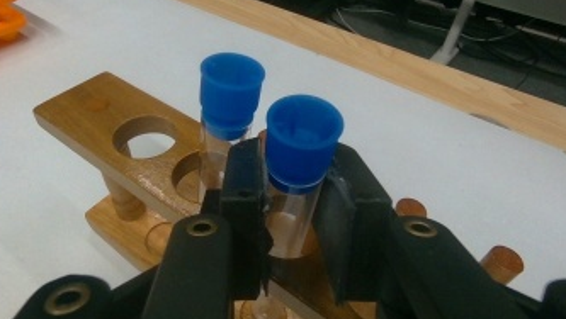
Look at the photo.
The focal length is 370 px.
the point at (218, 250)/the rack at pixel (104, 119) farther from lens: The rack at pixel (104, 119)
camera range to the point at (537, 123): 33 cm
spatial distance the point at (283, 162) to the rack at pixel (104, 119): 9 cm
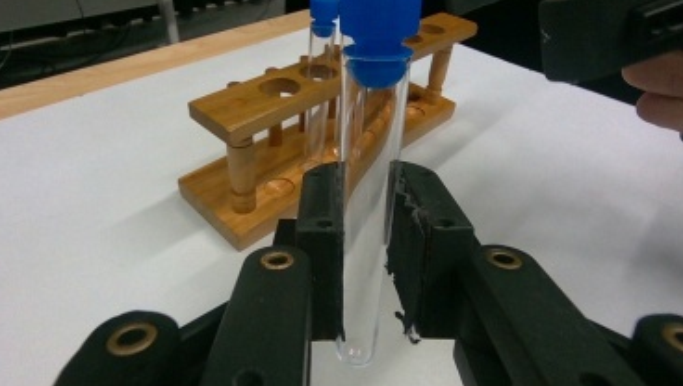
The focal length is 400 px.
the wooden rack at pixel (251, 108)/the point at (82, 43) farther from lens: The point at (82, 43)
camera range to the point at (589, 78): 11 cm
spatial distance the wooden rack at pixel (251, 108) to the point at (82, 43): 212 cm
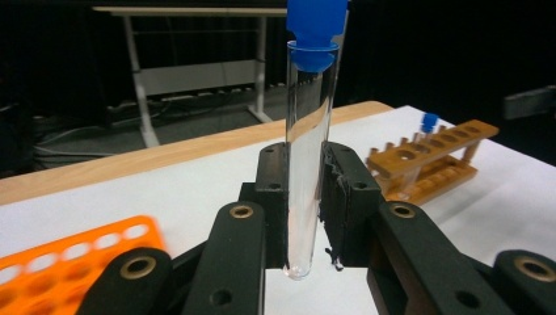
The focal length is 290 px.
the blue stopper at pixel (316, 30)/the point at (245, 91) farther from lens: The point at (245, 91)
camera range to the point at (481, 74): 96 cm
spatial distance the point at (245, 91) to the blue stopper at pixel (316, 30): 250 cm
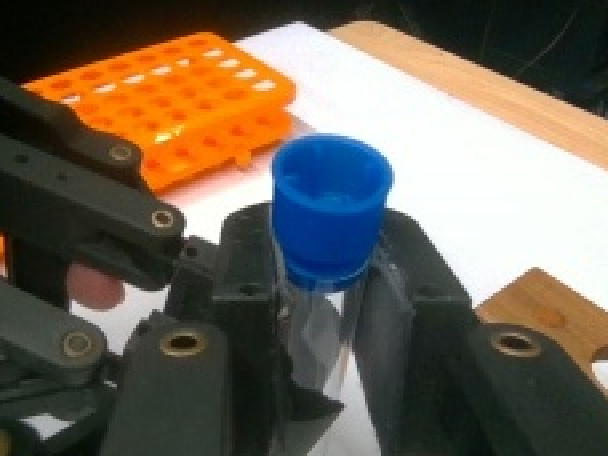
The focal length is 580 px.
the point at (521, 68)/the point at (593, 289) farther from lens: The point at (521, 68)
camera range to the point at (68, 366): 10 cm
spatial distance the point at (129, 97) to the point at (521, 68): 140 cm
